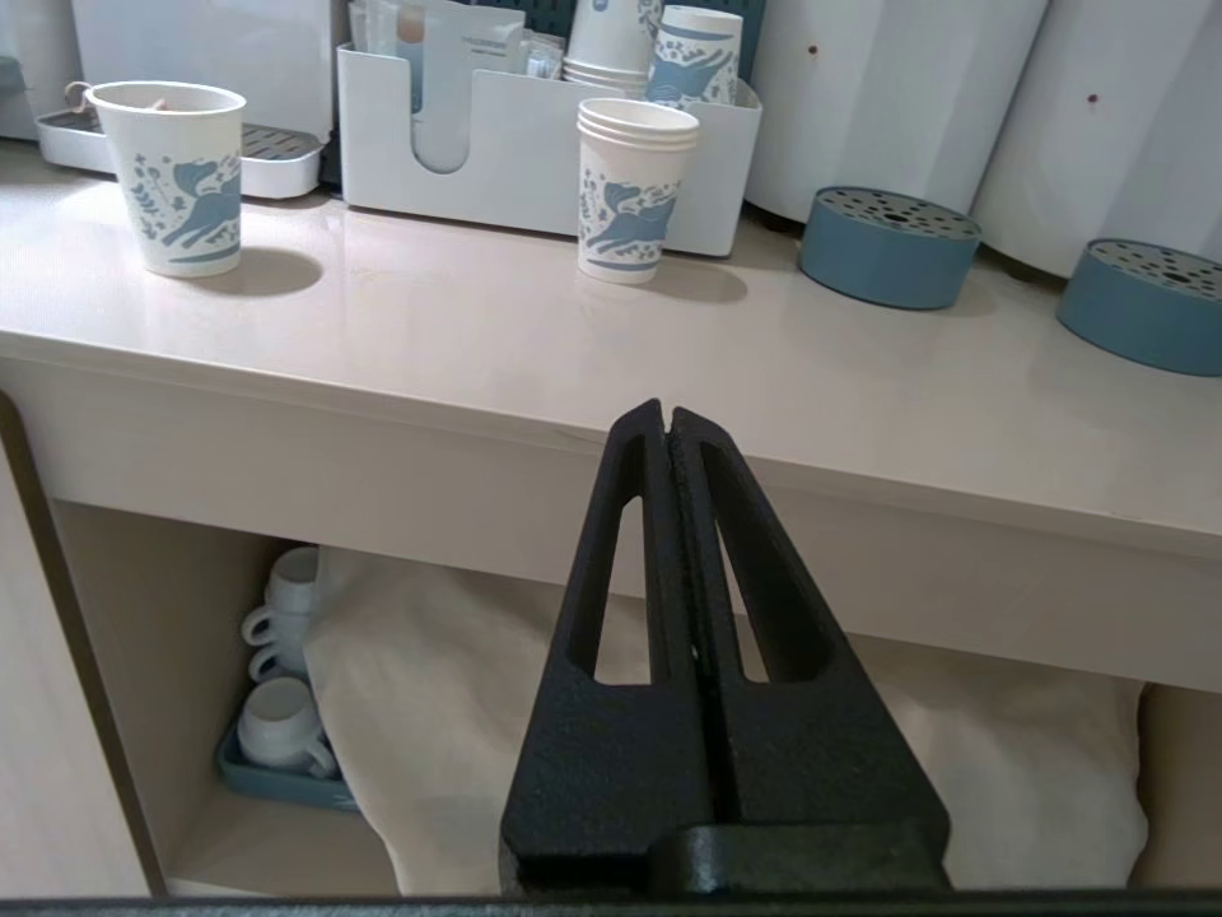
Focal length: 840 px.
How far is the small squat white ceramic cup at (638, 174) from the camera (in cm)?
51.0
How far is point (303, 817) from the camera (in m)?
0.73
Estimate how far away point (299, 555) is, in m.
0.74
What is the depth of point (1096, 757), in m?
0.67
